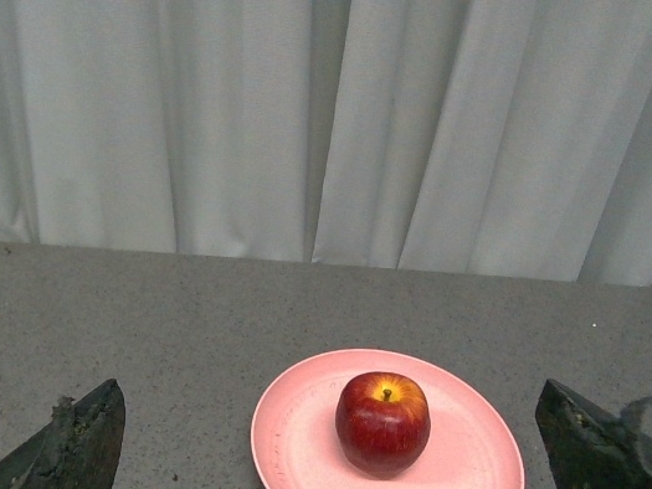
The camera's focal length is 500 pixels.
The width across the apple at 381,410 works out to 7.4 cm.
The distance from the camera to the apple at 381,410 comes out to 38.4 cm.
